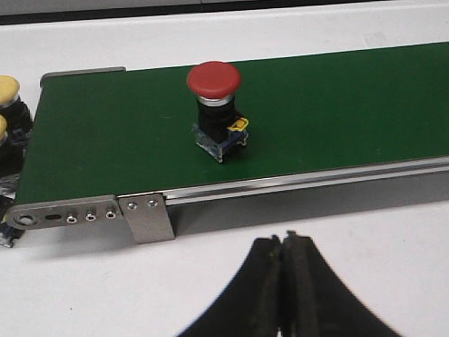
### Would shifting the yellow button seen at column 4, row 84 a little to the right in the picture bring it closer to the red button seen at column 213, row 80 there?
yes

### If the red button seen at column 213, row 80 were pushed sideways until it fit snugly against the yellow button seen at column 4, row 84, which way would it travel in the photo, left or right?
left

